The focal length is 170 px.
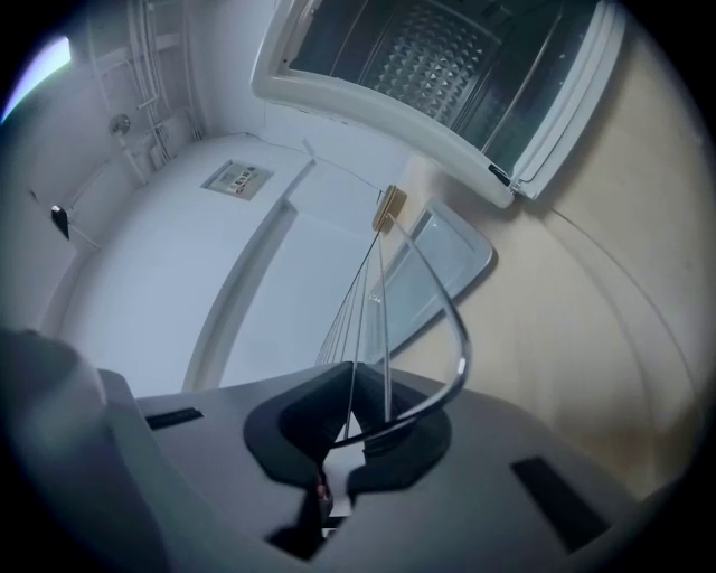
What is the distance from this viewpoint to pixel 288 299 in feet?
3.734

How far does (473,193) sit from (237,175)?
1864 millimetres

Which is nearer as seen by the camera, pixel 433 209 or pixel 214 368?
pixel 433 209

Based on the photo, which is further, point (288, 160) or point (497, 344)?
point (288, 160)

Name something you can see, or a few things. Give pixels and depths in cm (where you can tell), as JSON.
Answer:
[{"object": "rack", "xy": [376, 301], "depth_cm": 45.1}, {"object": "open oven", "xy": [446, 77]}]

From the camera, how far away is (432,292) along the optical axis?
0.241 meters

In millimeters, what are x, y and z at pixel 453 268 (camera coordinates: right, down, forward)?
(132, -21, 209)

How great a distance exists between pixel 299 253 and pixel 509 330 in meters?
1.335

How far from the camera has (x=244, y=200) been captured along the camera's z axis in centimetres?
113.4

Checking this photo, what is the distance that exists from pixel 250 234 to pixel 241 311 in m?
0.538

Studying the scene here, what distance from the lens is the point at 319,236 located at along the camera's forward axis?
1392 mm

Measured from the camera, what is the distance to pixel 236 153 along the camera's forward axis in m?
1.289

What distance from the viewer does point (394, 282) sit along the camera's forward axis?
0.384m

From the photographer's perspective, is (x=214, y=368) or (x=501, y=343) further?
(x=214, y=368)

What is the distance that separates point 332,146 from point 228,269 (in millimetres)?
1472

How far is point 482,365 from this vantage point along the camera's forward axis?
0.127m

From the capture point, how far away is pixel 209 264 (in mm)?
897

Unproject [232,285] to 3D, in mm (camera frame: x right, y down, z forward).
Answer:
(-850, 18, 1008)
